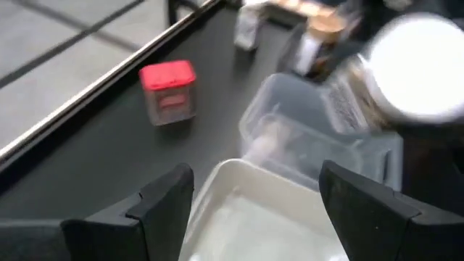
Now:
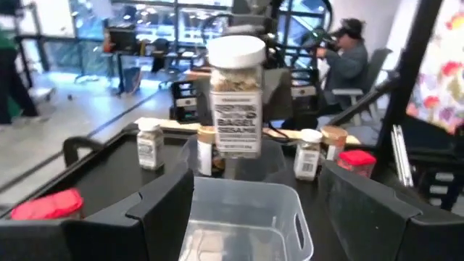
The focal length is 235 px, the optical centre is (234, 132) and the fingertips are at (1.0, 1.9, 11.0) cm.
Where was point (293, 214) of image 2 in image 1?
[385, 148]
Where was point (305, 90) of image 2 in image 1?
out of view
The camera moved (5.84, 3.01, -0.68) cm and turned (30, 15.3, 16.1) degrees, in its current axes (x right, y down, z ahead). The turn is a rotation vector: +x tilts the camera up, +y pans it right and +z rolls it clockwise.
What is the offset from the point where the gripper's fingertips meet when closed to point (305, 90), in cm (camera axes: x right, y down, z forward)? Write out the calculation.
In image 1: out of view, so can't triangulate
Depth ≈ 28.8 cm
Right of the camera = (x - centre x) · depth / focal length = (305 - 234) · 28.8 / 235 = 8.7 cm
Down from the camera = (y - centre y) · depth / focal length = (90 - 132) · 28.8 / 235 = -5.1 cm
Offset = (right, down, depth) - fingertips = (8.7, -5.1, 28.8) - (1.0, 1.9, 11.0) = (7.7, -7.0, 17.8) cm
Between the fingers? no
